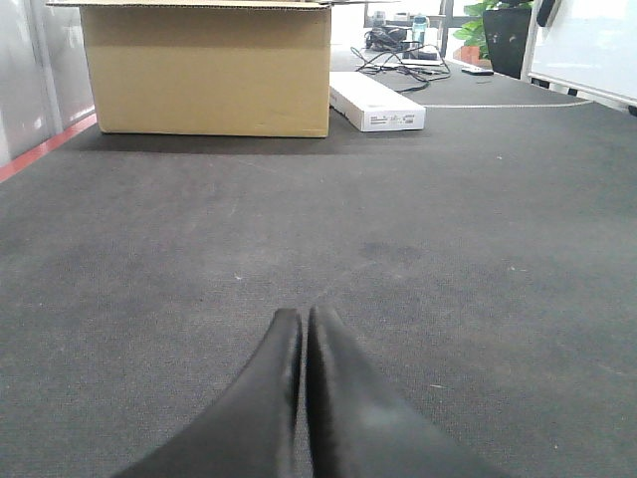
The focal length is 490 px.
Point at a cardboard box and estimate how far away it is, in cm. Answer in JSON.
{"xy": [180, 67], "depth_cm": 91.8}
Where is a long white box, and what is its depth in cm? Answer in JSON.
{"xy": [372, 107], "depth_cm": 104.9}
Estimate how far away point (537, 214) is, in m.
0.64
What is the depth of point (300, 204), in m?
0.66
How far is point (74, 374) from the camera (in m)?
0.36
